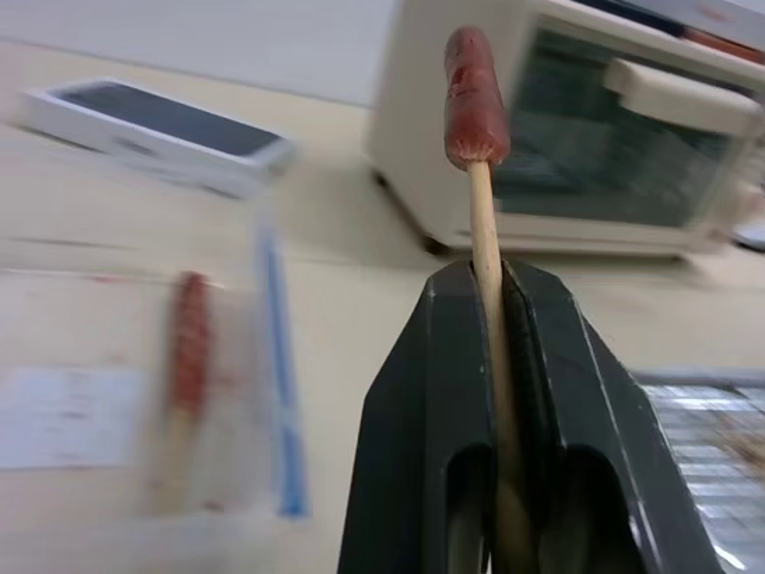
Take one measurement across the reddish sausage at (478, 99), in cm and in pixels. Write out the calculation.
True size: about 1.3 cm
Opposite edges: (446, 99), (501, 99)
Apparent size = 501 - 446 = 55 px
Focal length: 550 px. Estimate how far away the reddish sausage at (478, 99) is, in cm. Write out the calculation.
Depth = focal length * true size / apparent size = 550 * 1.3 / 55 = 13.0 cm
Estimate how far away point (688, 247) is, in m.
0.494
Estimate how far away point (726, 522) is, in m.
0.239
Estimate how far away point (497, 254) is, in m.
0.094
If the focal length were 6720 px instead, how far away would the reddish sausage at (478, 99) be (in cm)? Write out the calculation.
Depth = focal length * true size / apparent size = 6720 * 1.3 / 55 = 158.8 cm
